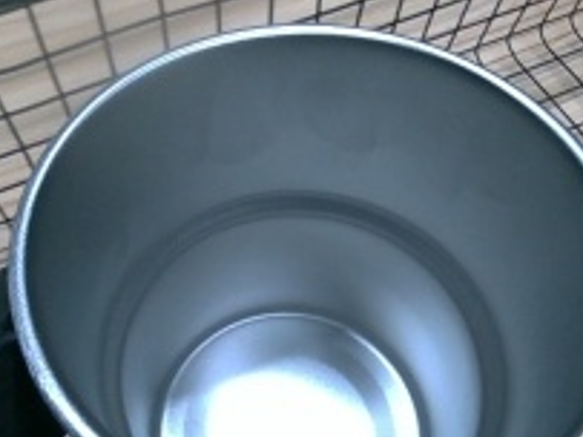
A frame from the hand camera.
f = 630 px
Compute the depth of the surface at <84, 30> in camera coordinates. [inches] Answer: 8.2 inches.
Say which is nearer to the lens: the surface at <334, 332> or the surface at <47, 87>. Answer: The surface at <334, 332>.
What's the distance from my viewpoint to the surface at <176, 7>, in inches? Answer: 8.6 inches.
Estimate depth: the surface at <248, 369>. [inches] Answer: 4.7 inches.
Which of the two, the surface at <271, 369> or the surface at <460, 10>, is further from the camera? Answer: The surface at <460, 10>.
